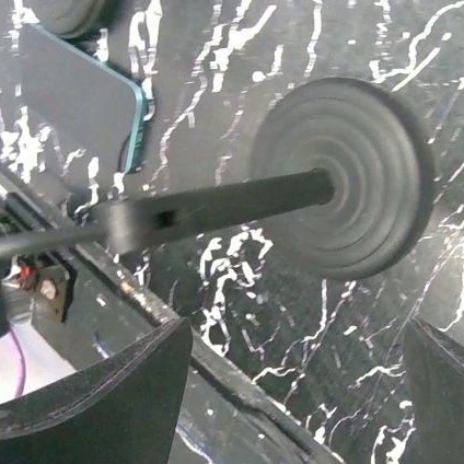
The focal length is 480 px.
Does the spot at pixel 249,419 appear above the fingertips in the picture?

no

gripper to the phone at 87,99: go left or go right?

left

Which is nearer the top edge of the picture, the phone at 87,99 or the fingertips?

the phone at 87,99

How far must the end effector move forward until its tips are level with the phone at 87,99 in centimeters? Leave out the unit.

25.5

